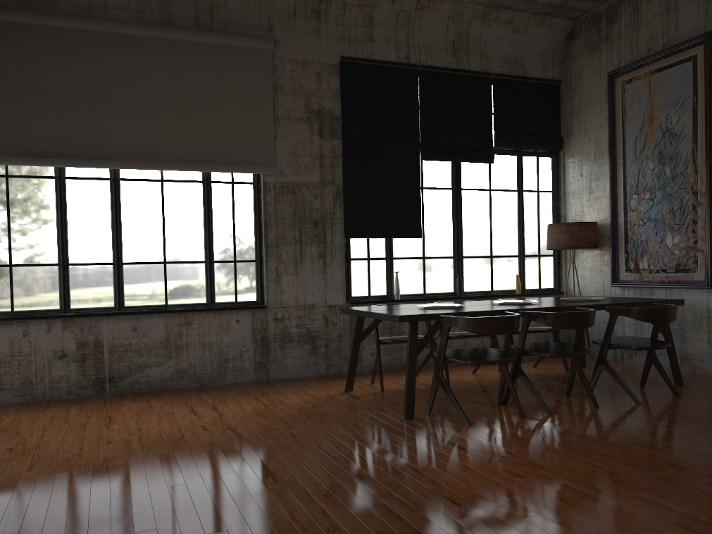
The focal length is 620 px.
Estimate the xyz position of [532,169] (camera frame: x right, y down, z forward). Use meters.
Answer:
(2.83, -1.56, 10.06)

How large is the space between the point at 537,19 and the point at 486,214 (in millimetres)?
3092

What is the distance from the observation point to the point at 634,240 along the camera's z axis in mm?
8772

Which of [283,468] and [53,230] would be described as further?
[53,230]

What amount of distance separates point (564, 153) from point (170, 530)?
28.5ft

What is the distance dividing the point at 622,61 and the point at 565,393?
198 inches

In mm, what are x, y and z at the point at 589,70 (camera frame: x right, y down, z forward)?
(3567, -2989, 9622)

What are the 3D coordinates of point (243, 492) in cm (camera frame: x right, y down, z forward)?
(-74, 148, 405)

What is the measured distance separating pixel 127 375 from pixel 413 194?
4624mm

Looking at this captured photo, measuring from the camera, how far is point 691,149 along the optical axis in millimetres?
7909

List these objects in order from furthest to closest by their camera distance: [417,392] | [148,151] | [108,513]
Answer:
[148,151], [417,392], [108,513]

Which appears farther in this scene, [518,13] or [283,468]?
[518,13]

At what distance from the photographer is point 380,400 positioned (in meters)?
6.82

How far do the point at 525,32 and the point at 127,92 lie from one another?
6.02 metres

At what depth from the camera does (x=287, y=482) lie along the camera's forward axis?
13.9 feet

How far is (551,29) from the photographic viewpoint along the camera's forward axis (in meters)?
9.94

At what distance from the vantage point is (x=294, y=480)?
426 centimetres

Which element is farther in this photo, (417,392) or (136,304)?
(136,304)

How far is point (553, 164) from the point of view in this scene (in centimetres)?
1020

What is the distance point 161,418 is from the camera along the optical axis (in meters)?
6.21

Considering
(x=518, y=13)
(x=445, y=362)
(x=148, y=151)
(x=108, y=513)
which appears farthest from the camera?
(x=518, y=13)

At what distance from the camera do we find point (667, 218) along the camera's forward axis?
824 centimetres

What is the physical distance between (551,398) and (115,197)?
5.64 m
